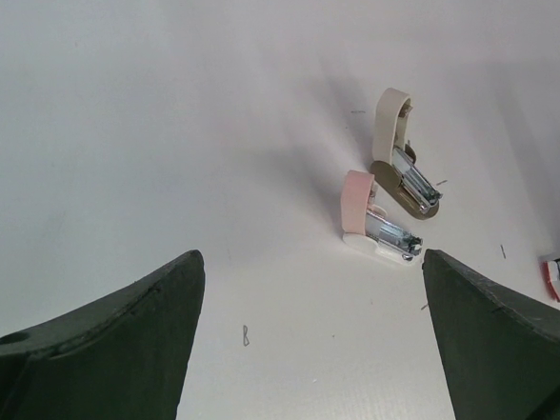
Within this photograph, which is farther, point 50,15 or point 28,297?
point 50,15

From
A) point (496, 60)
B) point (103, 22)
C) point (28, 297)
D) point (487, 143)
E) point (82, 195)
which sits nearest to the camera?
point (28, 297)

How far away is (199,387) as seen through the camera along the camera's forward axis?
9.57 inches

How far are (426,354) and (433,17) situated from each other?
30.6 centimetres

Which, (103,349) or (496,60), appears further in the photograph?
(496,60)

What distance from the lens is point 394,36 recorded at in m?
0.357

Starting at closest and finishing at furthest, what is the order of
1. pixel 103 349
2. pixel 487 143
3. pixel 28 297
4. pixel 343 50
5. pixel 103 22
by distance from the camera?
pixel 103 349
pixel 28 297
pixel 103 22
pixel 343 50
pixel 487 143

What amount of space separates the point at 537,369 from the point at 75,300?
23.1 cm

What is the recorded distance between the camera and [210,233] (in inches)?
10.51

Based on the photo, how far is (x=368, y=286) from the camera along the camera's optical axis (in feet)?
0.953

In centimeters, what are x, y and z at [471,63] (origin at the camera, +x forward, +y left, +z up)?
(38.0, -18.6, 14.2)

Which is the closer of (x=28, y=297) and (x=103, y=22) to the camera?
(x=28, y=297)

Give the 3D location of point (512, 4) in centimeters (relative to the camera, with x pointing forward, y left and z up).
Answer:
(42.2, -25.4, 22.5)

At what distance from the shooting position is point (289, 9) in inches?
12.93

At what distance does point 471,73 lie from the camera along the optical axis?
1.236 feet

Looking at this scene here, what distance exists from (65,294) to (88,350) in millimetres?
180

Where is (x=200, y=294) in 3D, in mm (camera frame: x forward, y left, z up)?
(147, 27, -30)

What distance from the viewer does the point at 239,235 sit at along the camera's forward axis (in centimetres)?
27.2

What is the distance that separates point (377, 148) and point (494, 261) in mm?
148

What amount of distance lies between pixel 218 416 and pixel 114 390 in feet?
0.577

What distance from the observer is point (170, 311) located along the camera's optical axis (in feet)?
0.386

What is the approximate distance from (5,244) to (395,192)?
24.9 cm

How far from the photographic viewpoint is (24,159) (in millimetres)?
246
